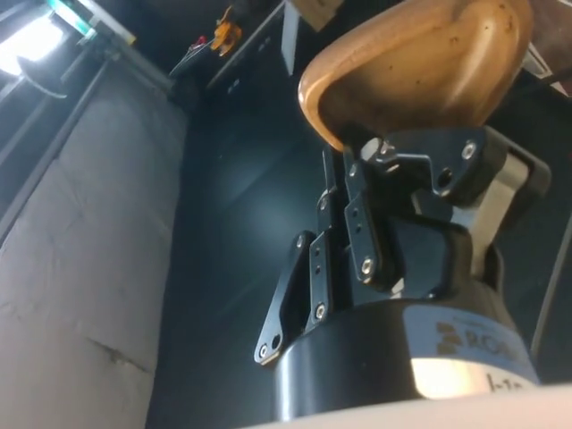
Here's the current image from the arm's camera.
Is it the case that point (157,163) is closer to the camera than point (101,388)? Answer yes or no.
No.

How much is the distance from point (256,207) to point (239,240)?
0.19 meters.

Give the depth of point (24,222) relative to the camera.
2.35 meters.

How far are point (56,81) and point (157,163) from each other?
0.77 meters.

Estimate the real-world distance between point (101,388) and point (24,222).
0.81 meters.

